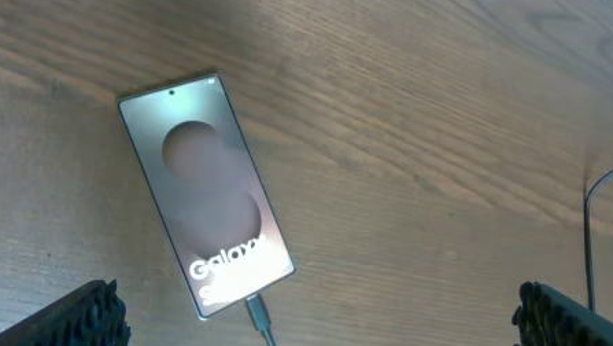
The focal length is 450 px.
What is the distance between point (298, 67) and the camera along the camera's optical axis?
15.00 inches

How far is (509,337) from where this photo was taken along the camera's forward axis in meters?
0.432

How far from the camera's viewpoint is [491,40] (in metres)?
0.491

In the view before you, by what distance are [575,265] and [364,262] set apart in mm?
278

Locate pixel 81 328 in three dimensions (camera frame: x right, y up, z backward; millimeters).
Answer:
(-42, -29, -87)

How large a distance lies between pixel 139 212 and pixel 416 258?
23.6 cm

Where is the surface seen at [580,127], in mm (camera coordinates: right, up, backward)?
(342, 57, -533)

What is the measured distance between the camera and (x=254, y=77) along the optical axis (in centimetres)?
36.3

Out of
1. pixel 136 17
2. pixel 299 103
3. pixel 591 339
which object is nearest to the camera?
pixel 591 339

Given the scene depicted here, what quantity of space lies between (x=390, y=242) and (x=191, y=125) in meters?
0.195

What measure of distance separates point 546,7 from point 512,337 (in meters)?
0.405

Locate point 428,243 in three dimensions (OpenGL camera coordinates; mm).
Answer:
(113, -65, -409)

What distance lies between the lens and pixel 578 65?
0.554m

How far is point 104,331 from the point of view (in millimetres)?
96

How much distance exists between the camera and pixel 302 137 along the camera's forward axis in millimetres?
372

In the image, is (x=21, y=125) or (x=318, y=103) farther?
(x=318, y=103)

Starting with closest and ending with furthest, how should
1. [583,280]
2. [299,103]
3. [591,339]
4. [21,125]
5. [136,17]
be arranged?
[591,339] < [21,125] < [136,17] < [299,103] < [583,280]

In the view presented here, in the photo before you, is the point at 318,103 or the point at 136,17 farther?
the point at 318,103

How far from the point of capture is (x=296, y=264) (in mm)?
354

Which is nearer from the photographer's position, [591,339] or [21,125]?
[591,339]

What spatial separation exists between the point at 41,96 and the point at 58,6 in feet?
0.218

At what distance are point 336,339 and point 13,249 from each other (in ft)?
0.763

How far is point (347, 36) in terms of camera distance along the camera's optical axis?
408 mm
